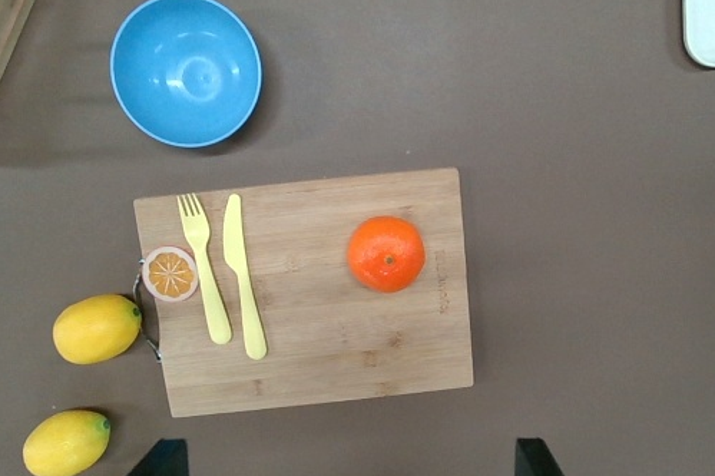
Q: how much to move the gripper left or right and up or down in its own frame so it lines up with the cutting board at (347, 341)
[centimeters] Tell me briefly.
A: Shift 3.4 cm to the left and 8.2 cm down.
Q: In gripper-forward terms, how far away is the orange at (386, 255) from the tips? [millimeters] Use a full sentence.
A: Depth-wise, along the approach, the orange at (386, 255) lies in front of the fingers by 358 mm.
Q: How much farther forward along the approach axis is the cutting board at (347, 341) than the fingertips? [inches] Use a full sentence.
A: The remaining forward travel before the fingers are even with the cutting board at (347, 341) is 16.6 in.
